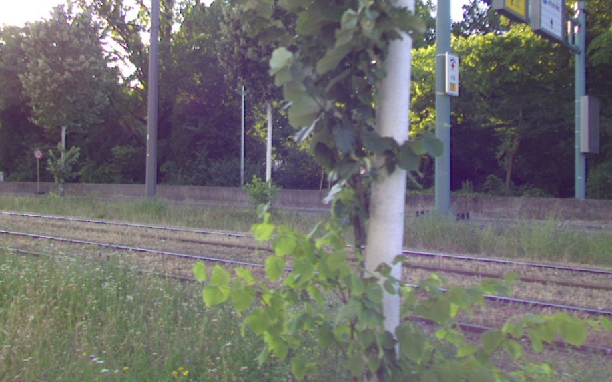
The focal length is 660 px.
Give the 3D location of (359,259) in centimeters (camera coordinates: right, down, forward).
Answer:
(82, 103, 1058)

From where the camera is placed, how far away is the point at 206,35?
115 feet

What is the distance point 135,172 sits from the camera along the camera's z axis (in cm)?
3921

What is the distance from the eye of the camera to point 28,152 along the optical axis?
46141 millimetres

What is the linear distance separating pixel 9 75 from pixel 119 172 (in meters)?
9.73

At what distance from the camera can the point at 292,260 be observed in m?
10.3

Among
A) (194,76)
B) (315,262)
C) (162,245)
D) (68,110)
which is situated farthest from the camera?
(194,76)

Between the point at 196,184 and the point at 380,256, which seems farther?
the point at 196,184

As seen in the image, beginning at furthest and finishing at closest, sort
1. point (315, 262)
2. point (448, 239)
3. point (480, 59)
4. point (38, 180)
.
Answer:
point (38, 180) → point (480, 59) → point (448, 239) → point (315, 262)

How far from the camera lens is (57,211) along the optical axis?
65.1 feet

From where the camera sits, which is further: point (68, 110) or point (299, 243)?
point (68, 110)

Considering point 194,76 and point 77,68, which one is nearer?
point 77,68

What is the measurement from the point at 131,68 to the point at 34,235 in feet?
101

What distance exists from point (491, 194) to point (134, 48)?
20888 millimetres

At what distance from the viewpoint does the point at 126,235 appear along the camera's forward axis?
13.7 meters

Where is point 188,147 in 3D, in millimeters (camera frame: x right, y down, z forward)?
(-6631, -2385, 36807)

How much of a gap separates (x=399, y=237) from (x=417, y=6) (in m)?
10.9

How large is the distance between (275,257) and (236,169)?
24761 mm

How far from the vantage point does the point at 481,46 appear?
27.7 metres

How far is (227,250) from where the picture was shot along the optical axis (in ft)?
37.4

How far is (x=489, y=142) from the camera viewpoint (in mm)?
31279

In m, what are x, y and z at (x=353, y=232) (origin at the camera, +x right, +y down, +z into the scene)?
(0.96, 0.82, 13.74)

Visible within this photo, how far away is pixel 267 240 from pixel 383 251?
8.23 feet
